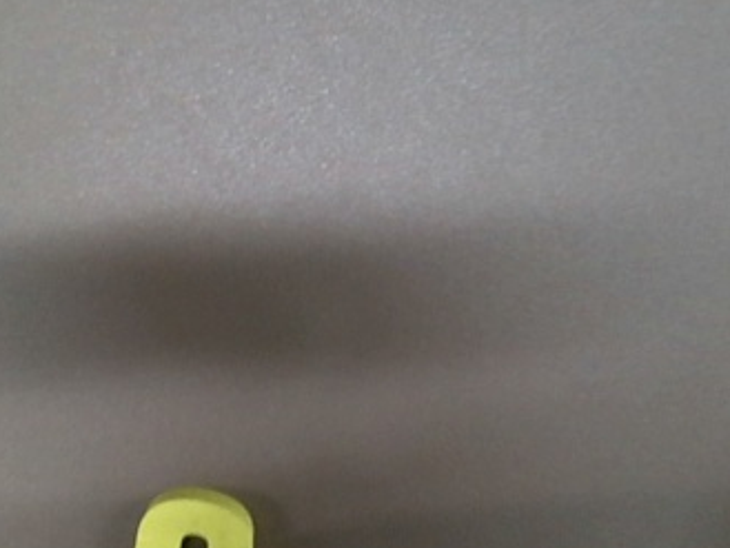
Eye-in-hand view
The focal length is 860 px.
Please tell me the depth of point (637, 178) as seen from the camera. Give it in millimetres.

approx. 175 millimetres

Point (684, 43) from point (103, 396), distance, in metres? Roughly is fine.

approx. 0.13 metres

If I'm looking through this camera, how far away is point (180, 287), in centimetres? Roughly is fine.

approx. 17 centimetres

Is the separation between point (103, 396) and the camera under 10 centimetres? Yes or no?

no

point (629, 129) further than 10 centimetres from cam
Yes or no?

yes

